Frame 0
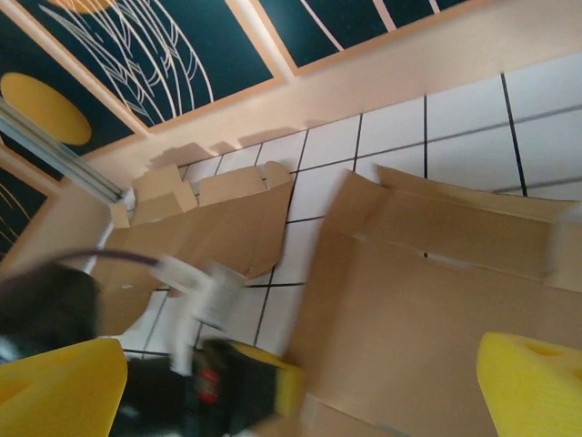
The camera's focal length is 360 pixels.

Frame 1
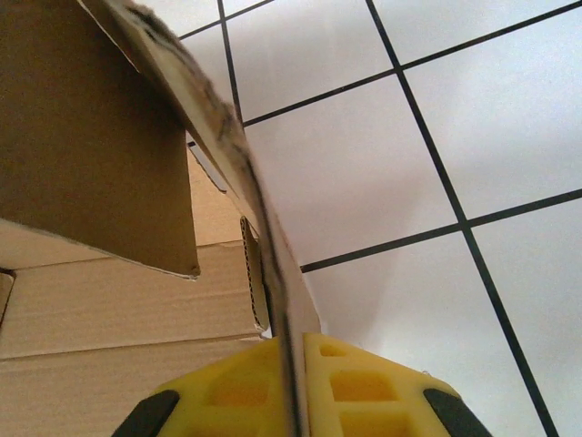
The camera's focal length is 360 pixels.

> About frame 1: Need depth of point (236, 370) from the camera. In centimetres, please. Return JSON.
{"value_cm": 7.2}
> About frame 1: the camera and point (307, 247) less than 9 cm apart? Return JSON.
{"value": false}
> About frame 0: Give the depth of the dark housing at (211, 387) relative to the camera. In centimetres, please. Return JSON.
{"value_cm": 22.9}
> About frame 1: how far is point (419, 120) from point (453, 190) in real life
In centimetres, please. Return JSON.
{"value_cm": 4.4}
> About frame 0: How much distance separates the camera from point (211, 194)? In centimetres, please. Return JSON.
{"value_cm": 64.3}
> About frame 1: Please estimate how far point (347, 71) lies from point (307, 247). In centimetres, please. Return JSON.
{"value_cm": 11.2}
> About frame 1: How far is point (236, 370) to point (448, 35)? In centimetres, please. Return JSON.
{"value_cm": 21.7}
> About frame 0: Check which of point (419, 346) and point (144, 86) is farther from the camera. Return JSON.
{"value": "point (144, 86)"}
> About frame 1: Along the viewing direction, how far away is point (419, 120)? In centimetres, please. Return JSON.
{"value_cm": 19.2}
